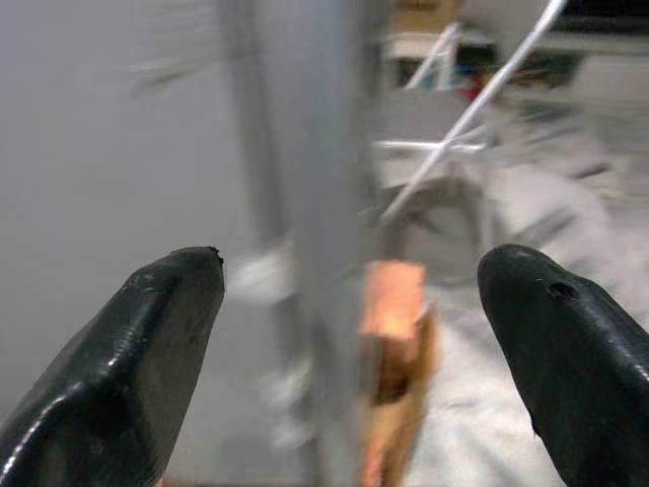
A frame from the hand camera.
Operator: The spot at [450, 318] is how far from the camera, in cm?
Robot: 104.5cm
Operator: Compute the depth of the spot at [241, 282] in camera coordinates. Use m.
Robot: 0.253m
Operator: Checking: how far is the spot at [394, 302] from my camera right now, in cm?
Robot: 84.0cm
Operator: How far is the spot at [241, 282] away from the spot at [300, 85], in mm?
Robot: 130mm
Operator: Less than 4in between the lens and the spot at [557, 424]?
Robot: Yes
